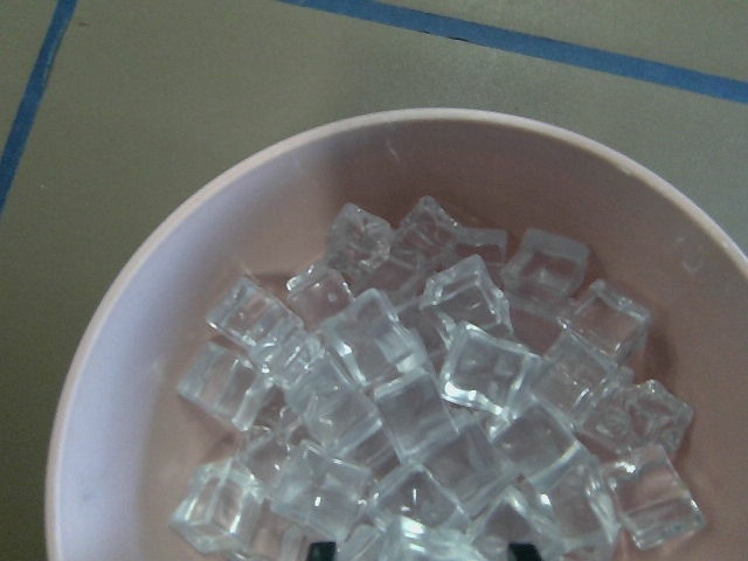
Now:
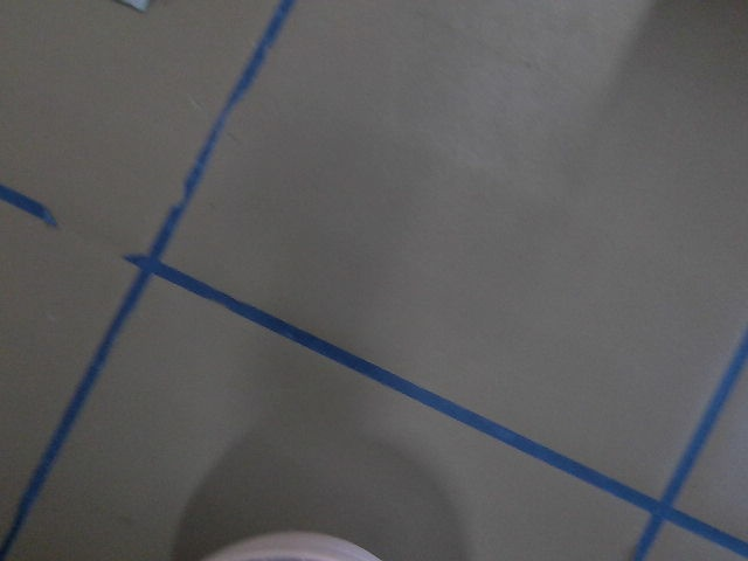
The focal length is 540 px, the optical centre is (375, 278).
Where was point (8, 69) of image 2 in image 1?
out of view
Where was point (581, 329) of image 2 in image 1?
out of view
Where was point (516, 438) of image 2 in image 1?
[665, 68]
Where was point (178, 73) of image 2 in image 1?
out of view
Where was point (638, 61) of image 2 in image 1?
out of view
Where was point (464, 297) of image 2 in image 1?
out of view
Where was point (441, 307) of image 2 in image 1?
out of view
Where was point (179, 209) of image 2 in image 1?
out of view
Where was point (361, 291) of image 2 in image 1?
out of view
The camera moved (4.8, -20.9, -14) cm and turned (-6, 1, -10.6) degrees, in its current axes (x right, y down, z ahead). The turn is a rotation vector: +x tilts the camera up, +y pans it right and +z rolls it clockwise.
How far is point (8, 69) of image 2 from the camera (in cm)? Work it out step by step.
In image 1: out of view, so can't triangulate
Depth by eye ~ 38.8 cm
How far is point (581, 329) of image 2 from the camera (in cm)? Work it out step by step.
In image 1: out of view, so can't triangulate
Depth by eye ~ 38.0 cm
